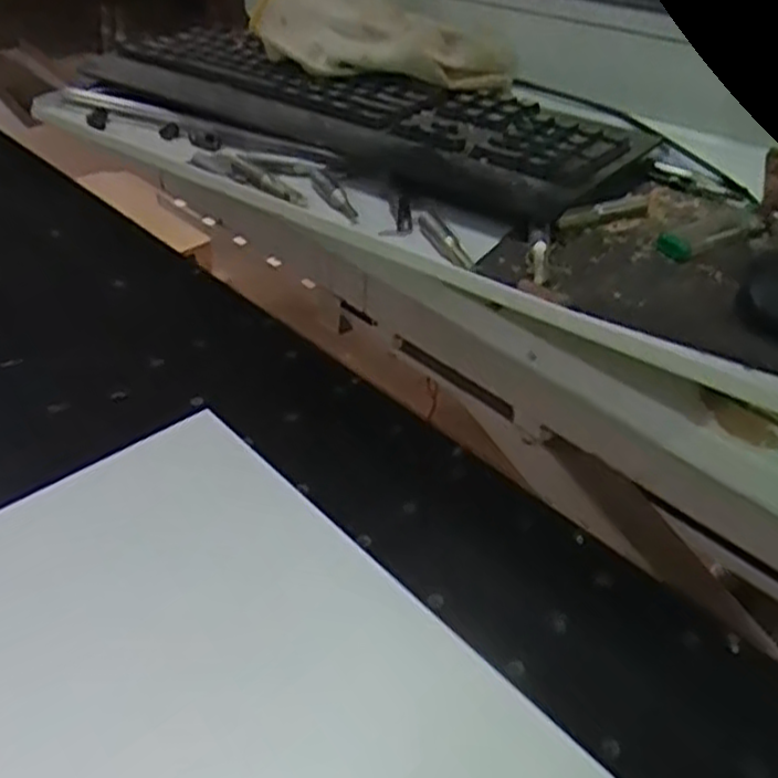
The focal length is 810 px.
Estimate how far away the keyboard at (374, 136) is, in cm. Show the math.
Opposite edges: (118, 47), (623, 189)
True size: about 39.0 cm
Size in the image = sqrt((623 - 118)^2 + (189 - 47)^2) = 525 px
Depth = focal length * true size / size in the image = 810 * 39.0 / 525 = 60.2 cm
